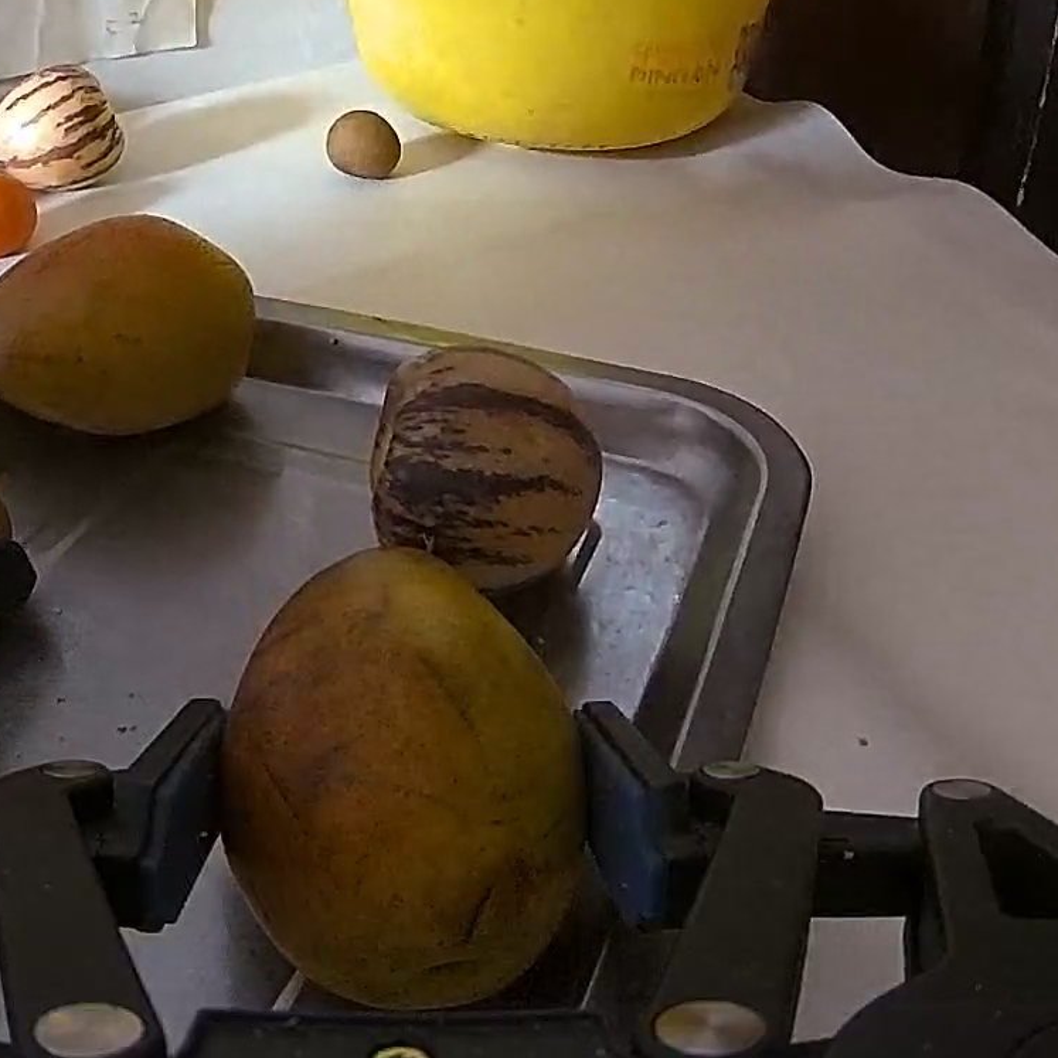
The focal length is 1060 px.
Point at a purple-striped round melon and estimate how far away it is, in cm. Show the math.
Position in the image: (485, 470)
Endpoints: (379, 414), (593, 519)
Apparent size = √((593 - 379)² + (519 - 414)²) = 238 px
True size ≈ 4.5 cm
Depth = focal length × true size / apparent size = 1060 × 4.5 / 238 = 20.0 cm
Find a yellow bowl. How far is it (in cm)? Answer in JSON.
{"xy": [554, 26], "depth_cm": 34.9}
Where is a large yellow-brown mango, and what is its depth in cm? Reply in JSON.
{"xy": [401, 785], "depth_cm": 10.8}
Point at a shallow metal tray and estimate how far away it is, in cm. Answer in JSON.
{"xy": [745, 516], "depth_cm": 21.4}
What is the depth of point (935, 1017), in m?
0.053
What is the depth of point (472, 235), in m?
0.355
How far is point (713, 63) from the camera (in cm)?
37.2
